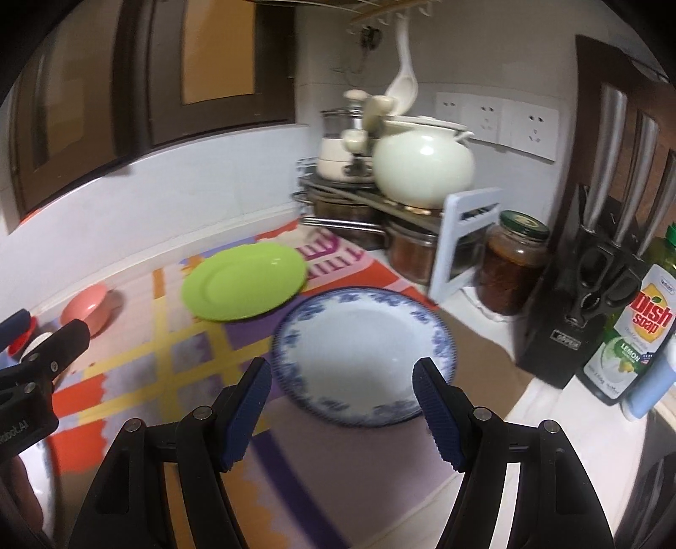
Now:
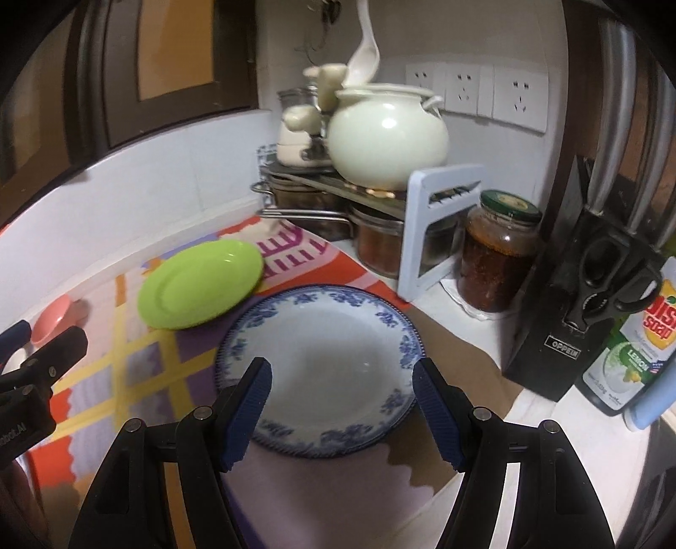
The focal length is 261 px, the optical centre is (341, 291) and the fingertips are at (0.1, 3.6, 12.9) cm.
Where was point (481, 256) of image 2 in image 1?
[498, 266]
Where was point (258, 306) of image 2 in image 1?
[306, 303]
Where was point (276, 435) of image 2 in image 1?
[334, 409]
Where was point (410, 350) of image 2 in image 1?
[441, 342]
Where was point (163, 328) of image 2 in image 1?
[210, 320]
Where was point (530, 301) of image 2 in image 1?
[537, 307]
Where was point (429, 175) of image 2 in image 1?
[461, 197]
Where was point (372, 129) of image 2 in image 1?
[413, 156]
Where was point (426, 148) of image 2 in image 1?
[457, 174]
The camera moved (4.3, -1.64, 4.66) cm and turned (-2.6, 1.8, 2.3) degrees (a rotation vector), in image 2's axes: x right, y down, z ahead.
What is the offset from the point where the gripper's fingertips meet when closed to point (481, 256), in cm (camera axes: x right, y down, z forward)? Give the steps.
Match in image 1: (498, 266)
Lens distortion: too large to triangulate
Estimated depth ≈ 26.5 cm
Right of the camera ≈ 15.9 cm
Down from the camera ≈ -3.9 cm
From the fingertips = (right, down, depth) - fingertips = (15.9, -3.9, 26.5) - (0.1, 3.6, 12.9) = (15.8, -7.5, 13.6) cm
Would closing now pinch that exact spot? no
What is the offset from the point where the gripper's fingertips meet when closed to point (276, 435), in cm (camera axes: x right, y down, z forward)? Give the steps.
Match in image 1: (334, 409)
Lens distortion: too large to triangulate
Estimated depth ≈ 18.7 cm
Right of the camera ≈ -5.4 cm
Down from the camera ≈ 11.9 cm
From the fingertips = (right, down, depth) - fingertips = (-5.4, 11.9, 18.7) - (0.1, 3.6, 12.9) = (-5.5, 8.3, 5.8) cm
Would closing now pinch that exact spot? no
